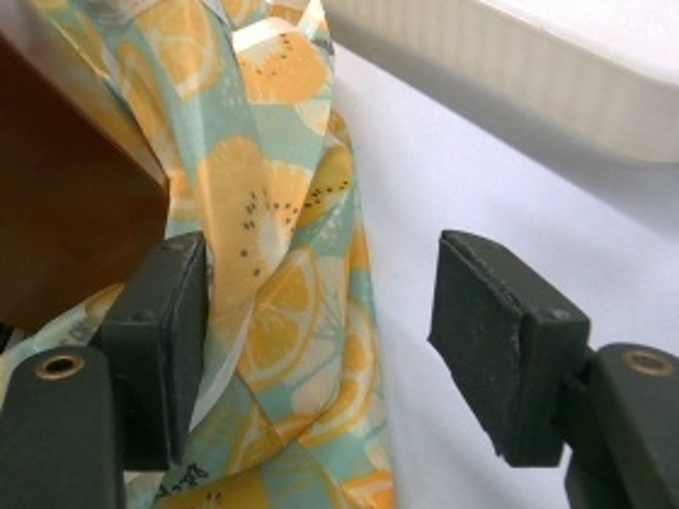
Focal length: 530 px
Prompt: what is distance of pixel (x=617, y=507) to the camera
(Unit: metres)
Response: 0.066 metres.

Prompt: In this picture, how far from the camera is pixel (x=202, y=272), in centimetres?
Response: 8.7 centimetres.

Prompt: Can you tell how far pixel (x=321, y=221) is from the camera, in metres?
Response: 0.138 metres.

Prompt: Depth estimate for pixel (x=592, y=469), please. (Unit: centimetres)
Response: 7.0 centimetres.

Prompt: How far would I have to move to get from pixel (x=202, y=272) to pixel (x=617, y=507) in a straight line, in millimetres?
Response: 66 millimetres.

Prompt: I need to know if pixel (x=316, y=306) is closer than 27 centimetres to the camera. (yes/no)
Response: Yes.

